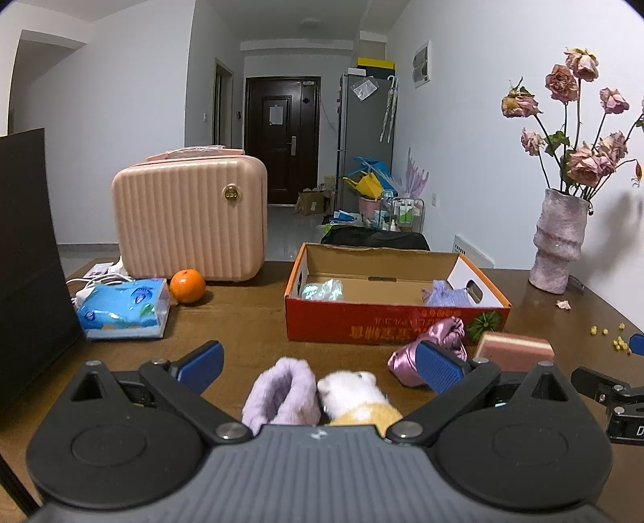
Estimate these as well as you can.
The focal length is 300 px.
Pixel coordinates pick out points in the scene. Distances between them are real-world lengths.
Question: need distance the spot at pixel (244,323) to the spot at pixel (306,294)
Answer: approximately 0.108 meters

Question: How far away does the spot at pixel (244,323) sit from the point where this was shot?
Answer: approximately 0.452 meters

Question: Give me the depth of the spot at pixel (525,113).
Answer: approximately 0.364 meters

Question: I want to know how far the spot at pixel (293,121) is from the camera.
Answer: approximately 4.353 meters

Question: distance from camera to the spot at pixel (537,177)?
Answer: approximately 0.861 meters

